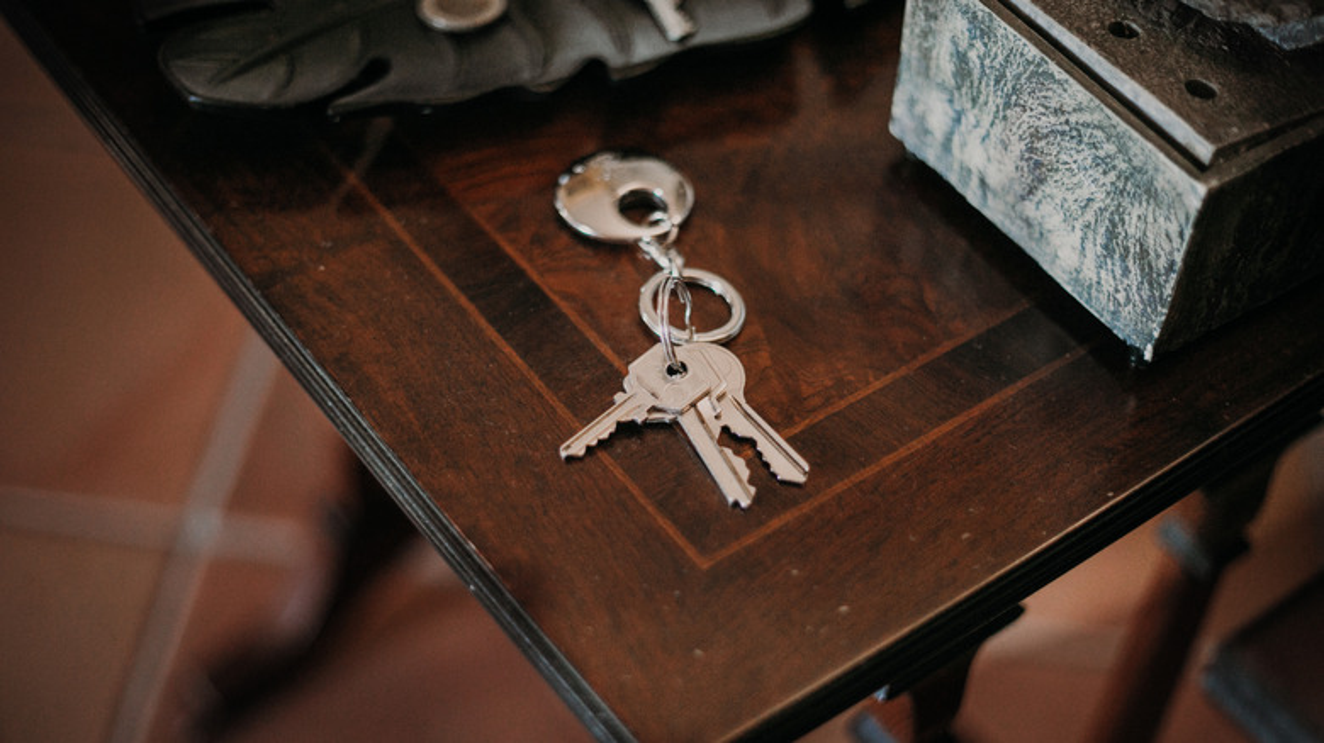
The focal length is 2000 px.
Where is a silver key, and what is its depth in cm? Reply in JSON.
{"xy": [693, 414], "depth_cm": 53.9}
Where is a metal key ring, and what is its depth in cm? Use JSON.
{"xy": [696, 282], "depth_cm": 57.5}
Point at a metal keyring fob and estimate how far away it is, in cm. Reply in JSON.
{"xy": [615, 192], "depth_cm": 59.7}
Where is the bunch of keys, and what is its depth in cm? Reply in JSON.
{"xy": [678, 353], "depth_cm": 55.3}
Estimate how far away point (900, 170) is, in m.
0.606
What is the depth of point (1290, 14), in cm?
53.1
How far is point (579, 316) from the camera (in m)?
0.566
